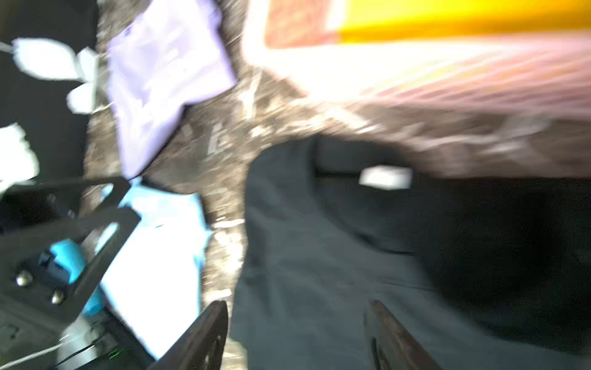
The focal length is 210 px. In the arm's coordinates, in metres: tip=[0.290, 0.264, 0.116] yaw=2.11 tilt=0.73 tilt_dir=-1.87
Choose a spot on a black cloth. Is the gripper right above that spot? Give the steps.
Black cloth: at (471, 253)
Going straight down, the gripper lands at: (351, 259)
Error right in the image ≈ 0.081 m
Error up in the image ≈ 0.015 m
Image right, in the arm's axes = (cos(yaw), sin(yaw)) = (cos(2.11), sin(2.11)) = (-0.513, 0.858)
Image up, in the arm's axes = (-sin(yaw), cos(yaw)) = (-0.858, -0.513)
Move = error right * image right + error up * image up = 0.081 * (-0.513, 0.858) + 0.015 * (-0.858, -0.513) = (-0.054, 0.062) m
Target = tip + move = (0.290, 0.264) + (-0.054, 0.062) = (0.236, 0.326) m
Length of the move = sqrt((-0.054)^2 + 0.062^2) = 0.082 m
Lined up (within 0.02 m)? 0.082 >= 0.02, so no
